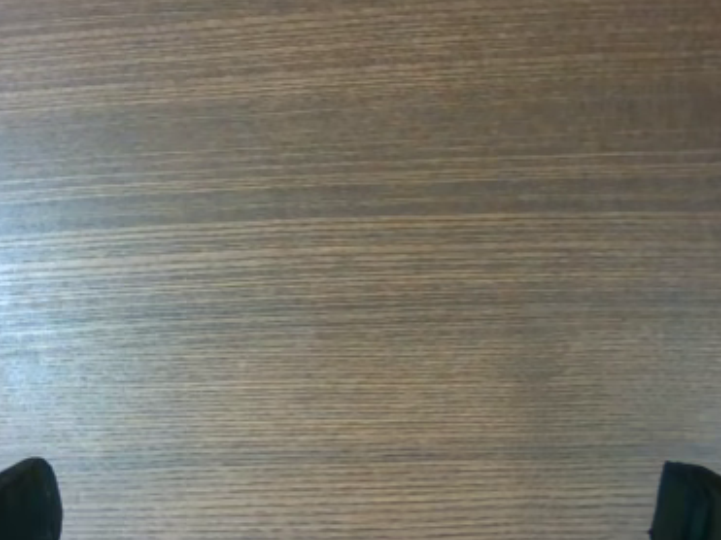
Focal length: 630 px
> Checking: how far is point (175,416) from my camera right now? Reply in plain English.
The distance from the camera to point (175,416) is 0.260 m.
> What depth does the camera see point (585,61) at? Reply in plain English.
The camera sees point (585,61) at a depth of 0.270 m.
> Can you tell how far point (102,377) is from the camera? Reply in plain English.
The camera sees point (102,377) at a depth of 0.264 m.
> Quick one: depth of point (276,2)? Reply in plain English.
Along the camera's viewing axis, point (276,2) is 0.280 m out.
